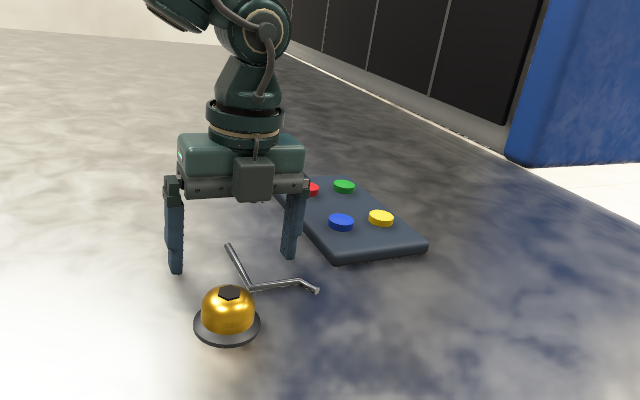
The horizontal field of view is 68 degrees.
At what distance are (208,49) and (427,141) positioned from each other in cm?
107.0

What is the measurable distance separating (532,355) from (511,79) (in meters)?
0.668

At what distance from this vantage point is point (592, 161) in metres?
0.993

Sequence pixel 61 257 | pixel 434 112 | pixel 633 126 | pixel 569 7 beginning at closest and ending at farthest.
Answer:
pixel 61 257 → pixel 569 7 → pixel 633 126 → pixel 434 112

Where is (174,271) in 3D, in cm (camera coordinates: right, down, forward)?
(-13.9, 6.8, 45.3)

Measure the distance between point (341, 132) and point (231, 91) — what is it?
0.611 metres

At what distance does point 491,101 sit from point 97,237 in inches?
31.69

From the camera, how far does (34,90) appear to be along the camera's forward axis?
3.146 feet

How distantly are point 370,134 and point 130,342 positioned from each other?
2.394ft

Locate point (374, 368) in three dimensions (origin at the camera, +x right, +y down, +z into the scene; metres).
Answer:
(0.043, 0.134, 0.380)

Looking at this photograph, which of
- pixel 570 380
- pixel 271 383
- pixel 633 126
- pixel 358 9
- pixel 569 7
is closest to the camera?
pixel 271 383

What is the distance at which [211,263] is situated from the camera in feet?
1.585

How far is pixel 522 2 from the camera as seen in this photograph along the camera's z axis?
90.5 centimetres

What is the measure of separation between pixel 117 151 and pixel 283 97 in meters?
0.564

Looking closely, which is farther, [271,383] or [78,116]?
[78,116]

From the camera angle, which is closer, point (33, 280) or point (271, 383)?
point (271, 383)

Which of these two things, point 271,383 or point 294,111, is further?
point 294,111

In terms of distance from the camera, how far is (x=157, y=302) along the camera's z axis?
16.39 inches

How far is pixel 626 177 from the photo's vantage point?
149.55 inches

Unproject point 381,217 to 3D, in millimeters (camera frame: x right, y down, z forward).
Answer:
(74, 21, 569)

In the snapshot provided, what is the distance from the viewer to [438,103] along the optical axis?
115.2 centimetres

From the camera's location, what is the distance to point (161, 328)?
0.387 metres

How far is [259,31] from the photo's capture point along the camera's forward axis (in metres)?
0.362
